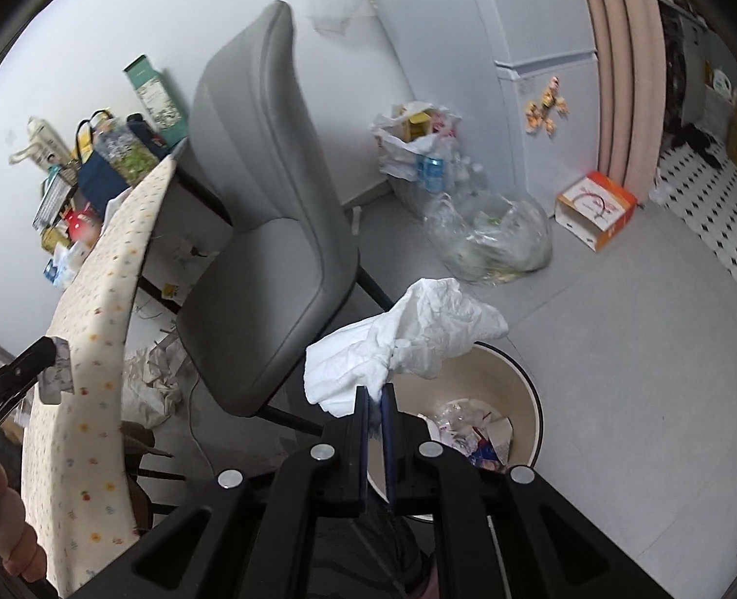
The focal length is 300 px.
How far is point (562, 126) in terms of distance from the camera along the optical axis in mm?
619

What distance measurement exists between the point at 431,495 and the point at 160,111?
42.35 inches

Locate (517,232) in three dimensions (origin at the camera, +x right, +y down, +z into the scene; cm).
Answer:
(37.7, -17.5, 68.1)

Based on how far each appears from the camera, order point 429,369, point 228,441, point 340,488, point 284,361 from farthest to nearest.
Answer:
point 228,441 → point 284,361 → point 429,369 → point 340,488

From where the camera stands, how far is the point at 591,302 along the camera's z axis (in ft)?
2.303

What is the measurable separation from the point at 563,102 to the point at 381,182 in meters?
0.827

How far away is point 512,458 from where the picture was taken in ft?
1.409

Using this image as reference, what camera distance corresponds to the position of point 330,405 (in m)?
0.129

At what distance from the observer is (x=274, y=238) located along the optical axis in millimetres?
659

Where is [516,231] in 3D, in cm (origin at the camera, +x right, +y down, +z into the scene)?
(37.3, -17.8, 68.1)

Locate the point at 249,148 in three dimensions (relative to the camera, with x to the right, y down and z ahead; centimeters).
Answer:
(-25.8, -33.3, 56.0)

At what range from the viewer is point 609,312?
2.167 feet

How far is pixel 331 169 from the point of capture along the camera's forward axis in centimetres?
112.1

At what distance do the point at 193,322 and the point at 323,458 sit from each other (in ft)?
2.278

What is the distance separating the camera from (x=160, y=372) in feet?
3.935

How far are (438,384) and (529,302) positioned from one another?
48.9 centimetres

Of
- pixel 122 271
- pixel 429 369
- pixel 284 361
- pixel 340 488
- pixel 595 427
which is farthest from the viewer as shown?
pixel 595 427

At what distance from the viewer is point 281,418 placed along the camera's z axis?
58.7 centimetres

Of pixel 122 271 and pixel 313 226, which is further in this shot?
pixel 313 226

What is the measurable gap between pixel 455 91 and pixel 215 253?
1.097m

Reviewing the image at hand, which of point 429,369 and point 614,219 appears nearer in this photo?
point 429,369

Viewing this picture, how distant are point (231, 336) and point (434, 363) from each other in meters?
0.514
